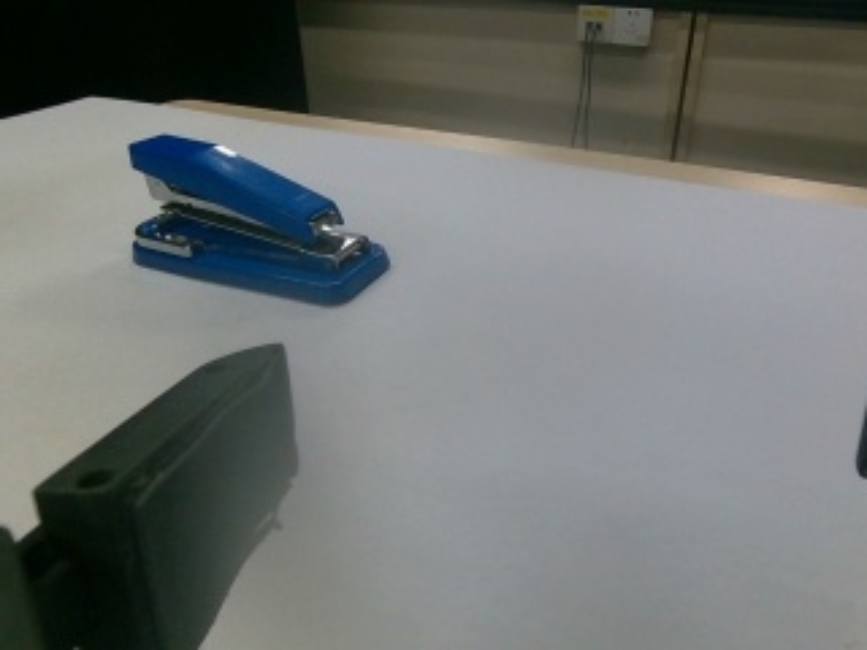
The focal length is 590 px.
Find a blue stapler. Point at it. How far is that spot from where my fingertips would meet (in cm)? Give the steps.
Where the fingertips would meet: pixel (568, 358), depth ~ 11.2 cm
Blue stapler: pixel (245, 231), depth ~ 28.7 cm
Forward = object depth - fingertip depth = 28.7 - 11.2 = 17.5 cm
Right of the fingertips ~ -14.4 cm
Down from the fingertips ~ -5.2 cm
Distance = sqrt(forward**2 + right**2 + down**2) = sqrt(17.5**2 + (-14.4)**2 + (-5.2)**2) = 23.3 cm
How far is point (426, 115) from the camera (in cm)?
160.9
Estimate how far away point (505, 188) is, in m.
0.394
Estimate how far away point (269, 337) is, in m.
0.254
